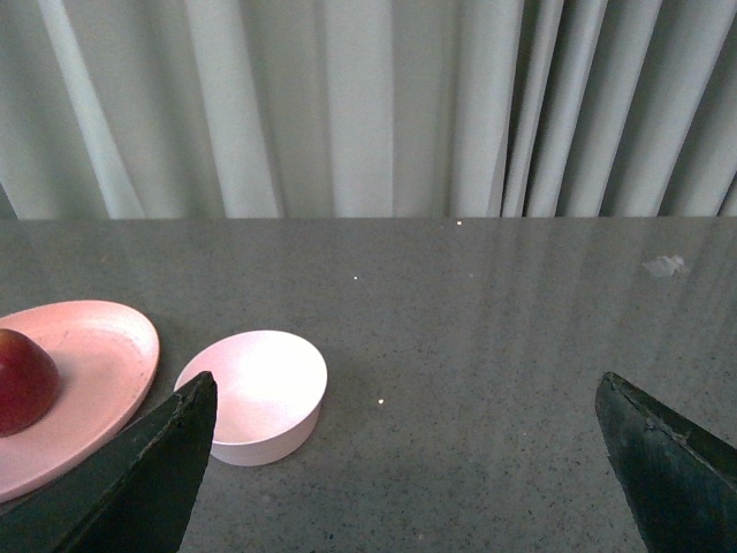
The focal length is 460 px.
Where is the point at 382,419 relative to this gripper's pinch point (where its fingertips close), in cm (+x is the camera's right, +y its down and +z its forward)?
(0.4, 9.4, 28.6)

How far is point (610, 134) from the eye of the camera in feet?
2.020

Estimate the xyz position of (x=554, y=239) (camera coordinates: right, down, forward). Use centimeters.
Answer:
(26.8, -6.2, 66.0)

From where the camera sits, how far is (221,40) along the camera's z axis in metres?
0.577

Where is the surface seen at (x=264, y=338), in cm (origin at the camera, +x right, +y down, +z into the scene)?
(-9.5, 5.1, 41.5)

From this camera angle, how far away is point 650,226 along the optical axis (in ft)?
2.248

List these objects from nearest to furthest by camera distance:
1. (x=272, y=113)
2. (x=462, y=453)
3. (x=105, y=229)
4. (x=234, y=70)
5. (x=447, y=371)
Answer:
1. (x=462, y=453)
2. (x=447, y=371)
3. (x=234, y=70)
4. (x=272, y=113)
5. (x=105, y=229)

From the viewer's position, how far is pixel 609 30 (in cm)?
55.1

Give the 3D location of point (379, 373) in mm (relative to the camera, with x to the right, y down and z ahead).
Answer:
(10, 86, 431)

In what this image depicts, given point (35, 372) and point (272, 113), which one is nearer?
point (35, 372)

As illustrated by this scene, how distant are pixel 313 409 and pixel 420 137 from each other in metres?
0.440

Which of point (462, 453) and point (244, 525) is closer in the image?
point (244, 525)

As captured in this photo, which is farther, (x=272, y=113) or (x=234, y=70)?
(x=272, y=113)

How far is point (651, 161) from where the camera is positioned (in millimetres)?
648

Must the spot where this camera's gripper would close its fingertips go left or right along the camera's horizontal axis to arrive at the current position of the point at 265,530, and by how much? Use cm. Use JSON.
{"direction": "left", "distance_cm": 7.8}

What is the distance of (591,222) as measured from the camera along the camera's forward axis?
27.75 inches

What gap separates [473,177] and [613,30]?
9.45 inches

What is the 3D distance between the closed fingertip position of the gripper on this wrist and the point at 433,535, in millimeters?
255

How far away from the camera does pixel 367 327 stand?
0.488 metres

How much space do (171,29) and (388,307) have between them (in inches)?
18.24

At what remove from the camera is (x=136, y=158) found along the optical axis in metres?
0.669

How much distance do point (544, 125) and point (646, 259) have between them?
0.226 metres

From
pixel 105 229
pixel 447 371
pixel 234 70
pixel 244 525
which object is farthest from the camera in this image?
pixel 105 229

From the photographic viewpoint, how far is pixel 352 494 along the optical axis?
1.083 feet

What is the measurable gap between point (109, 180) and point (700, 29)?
2.696ft

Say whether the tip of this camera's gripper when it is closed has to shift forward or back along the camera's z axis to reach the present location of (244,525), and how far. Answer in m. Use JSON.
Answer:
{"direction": "forward", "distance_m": 0.211}

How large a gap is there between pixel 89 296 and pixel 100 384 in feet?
0.561
